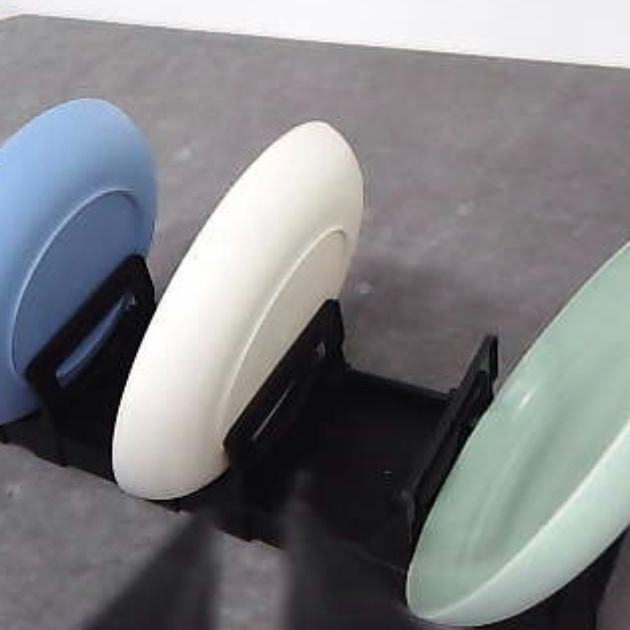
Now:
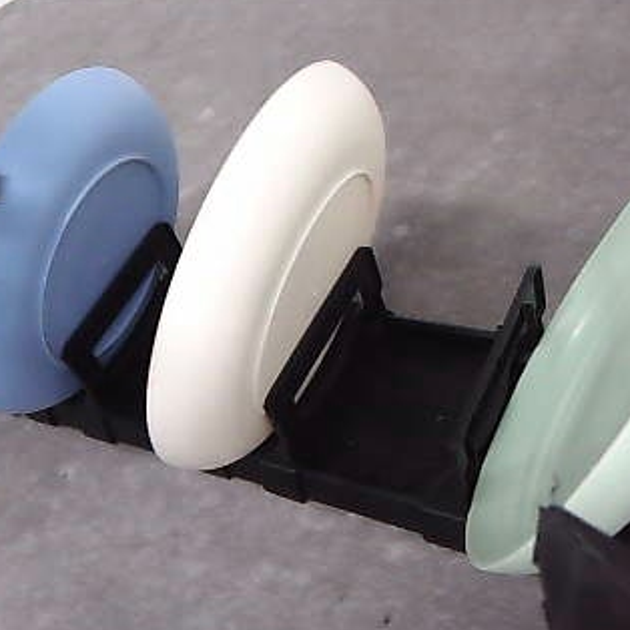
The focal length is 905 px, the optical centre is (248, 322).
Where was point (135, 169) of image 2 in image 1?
[118, 200]
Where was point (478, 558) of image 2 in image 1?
[416, 608]
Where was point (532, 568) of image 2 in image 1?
[466, 622]
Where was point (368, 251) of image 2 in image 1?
[335, 304]
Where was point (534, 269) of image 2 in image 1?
[492, 338]
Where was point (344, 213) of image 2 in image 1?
[319, 267]
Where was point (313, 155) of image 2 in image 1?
[299, 208]
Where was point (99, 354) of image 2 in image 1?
[60, 376]
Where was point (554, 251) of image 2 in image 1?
[506, 324]
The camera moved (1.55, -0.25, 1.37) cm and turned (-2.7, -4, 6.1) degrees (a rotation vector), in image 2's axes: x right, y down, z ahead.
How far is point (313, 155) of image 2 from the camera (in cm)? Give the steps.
Match in image 1: (299, 208)
Lens distortion: small
With the camera's turn undone = (299, 208) rotated by (2.7, 4, -6.1) degrees = (348, 155)
Disparity in x = 348 - 313 = 35 px
Pixels from centre = 348 - 248 = 100 px
Depth = (focal length * move right - pixels from centre * move ahead) / disparity = (905 * 1.55 - 100 * 1.37) / 35 = (1402.75 - 137) / 35 = 1265.75 / 35 = 36.2 cm
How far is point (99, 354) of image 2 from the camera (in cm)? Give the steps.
Match in image 1: (60, 376)
Lens distortion: small
With the camera's turn undone = (60, 376) rotated by (2.7, 4, -6.1) degrees = (130, 349)
Disparity in x = 130 - 99 = 31 px
Pixels from centre = 130 - 248 = -118 px
Depth = (focal length * move right - pixels from centre * move ahead) / disparity = (905 * 1.55 - (-118) * 1.37) / 31 = (1402.75 - (-161.66)) / 31 = 1564.41 / 31 = 50.5 cm
